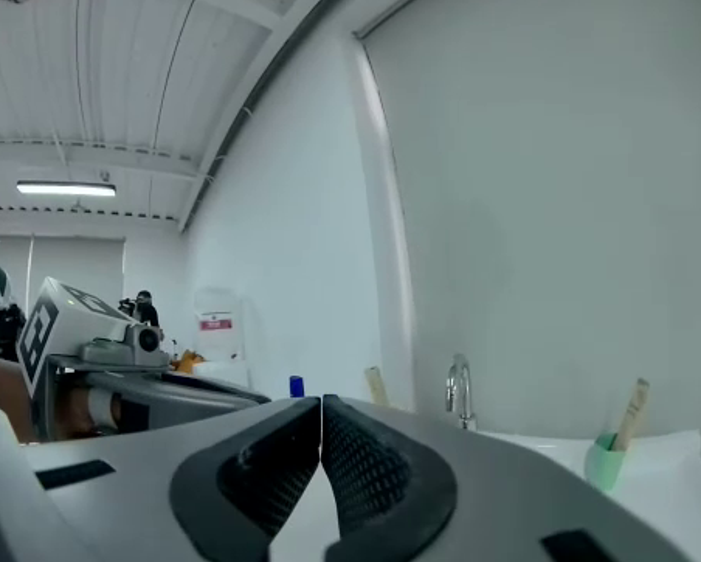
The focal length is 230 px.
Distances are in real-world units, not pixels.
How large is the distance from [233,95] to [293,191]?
3.627ft

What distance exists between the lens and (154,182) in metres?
2.255

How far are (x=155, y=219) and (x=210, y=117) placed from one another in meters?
2.593

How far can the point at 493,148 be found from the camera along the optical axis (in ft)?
1.916

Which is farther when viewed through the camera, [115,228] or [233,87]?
[115,228]

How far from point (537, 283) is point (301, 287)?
78.6cm

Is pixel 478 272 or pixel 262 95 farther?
pixel 262 95

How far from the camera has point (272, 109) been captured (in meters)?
1.240

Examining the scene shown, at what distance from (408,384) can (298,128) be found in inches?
47.33

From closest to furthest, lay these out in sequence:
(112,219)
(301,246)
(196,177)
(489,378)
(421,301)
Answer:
(489,378) < (421,301) < (301,246) < (196,177) < (112,219)

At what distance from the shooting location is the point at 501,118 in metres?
0.558

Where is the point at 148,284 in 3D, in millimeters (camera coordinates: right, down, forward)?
(-3179, 64, 2920)

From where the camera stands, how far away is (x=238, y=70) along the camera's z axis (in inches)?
49.00

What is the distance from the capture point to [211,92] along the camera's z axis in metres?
1.358

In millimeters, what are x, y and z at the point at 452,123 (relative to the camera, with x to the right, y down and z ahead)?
(344, -512, 667)

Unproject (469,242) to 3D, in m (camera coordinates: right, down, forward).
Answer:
(0.342, -0.108, 0.644)

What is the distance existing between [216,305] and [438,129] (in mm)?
1358

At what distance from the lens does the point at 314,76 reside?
3.065ft

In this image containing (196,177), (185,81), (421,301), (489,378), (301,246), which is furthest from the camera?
(196,177)

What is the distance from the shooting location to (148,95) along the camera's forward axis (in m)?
1.149

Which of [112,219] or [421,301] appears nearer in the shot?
[421,301]

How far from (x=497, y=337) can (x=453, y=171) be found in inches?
19.69

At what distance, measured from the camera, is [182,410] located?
88 millimetres
